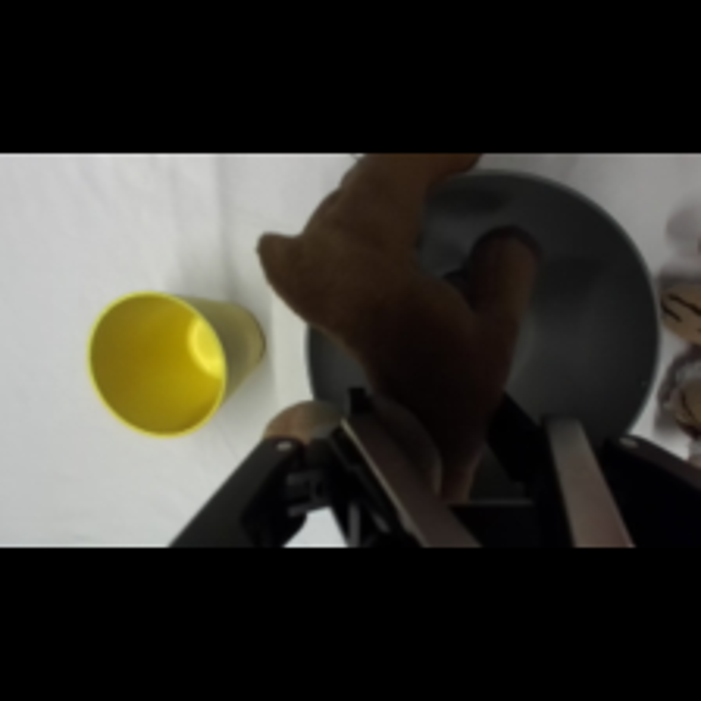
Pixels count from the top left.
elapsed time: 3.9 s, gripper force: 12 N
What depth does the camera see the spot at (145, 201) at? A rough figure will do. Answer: 266 millimetres.
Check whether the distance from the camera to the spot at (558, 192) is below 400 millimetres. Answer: Yes.
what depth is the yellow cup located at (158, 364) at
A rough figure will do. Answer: 247 millimetres.
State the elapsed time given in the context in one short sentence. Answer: The elapsed time is 3.9 s.
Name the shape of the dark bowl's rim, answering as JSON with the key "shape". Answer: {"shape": "round"}
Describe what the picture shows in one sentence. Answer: A robot gripper holds a brown plush-looking object over a dark bowl on a white surface, with a yellow cup to the left.
